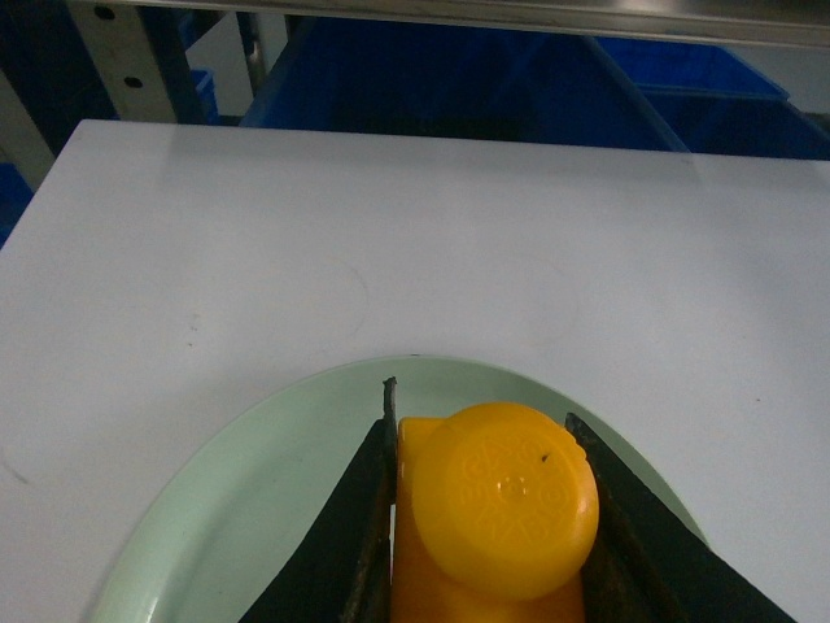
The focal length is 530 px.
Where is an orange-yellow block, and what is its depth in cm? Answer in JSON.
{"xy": [497, 509], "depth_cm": 6.8}
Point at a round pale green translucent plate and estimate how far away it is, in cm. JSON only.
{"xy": [228, 519], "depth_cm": 17.3}
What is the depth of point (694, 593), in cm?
6.2
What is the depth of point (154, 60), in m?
0.377
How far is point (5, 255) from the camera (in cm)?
23.6
